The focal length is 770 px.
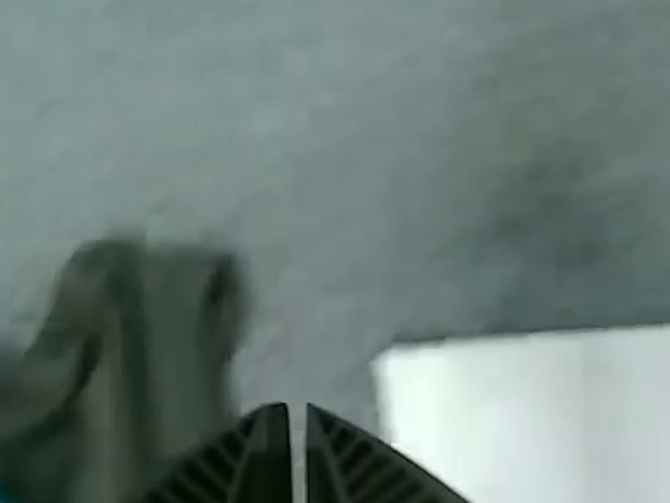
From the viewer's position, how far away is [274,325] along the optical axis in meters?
0.324

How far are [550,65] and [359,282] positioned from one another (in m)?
0.128

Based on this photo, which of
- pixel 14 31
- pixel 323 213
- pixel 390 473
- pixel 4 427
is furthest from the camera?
pixel 14 31

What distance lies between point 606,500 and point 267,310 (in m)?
0.155

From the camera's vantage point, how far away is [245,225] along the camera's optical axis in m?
0.338

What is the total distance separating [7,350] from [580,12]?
0.293 m

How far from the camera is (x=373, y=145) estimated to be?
34.2cm

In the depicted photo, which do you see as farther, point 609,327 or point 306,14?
point 306,14

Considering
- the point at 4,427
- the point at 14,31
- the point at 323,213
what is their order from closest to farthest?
1. the point at 4,427
2. the point at 323,213
3. the point at 14,31

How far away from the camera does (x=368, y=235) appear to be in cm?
33.1

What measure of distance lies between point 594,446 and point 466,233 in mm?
100

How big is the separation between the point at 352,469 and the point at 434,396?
20.0cm

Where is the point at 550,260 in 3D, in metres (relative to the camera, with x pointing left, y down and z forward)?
(-0.089, 0.004, 0.320)

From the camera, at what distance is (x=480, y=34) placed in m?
0.351

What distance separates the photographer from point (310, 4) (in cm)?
36.5

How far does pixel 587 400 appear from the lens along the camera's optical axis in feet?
0.990

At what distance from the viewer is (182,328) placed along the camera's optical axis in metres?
0.309

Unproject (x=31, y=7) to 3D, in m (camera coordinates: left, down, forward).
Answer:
(0.147, -0.118, 0.380)

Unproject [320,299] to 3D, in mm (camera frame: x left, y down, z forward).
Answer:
(6, 21, 325)

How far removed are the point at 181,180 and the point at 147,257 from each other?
0.146 ft

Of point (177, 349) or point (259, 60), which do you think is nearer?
point (177, 349)

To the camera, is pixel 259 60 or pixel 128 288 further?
pixel 259 60

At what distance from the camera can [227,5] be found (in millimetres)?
369
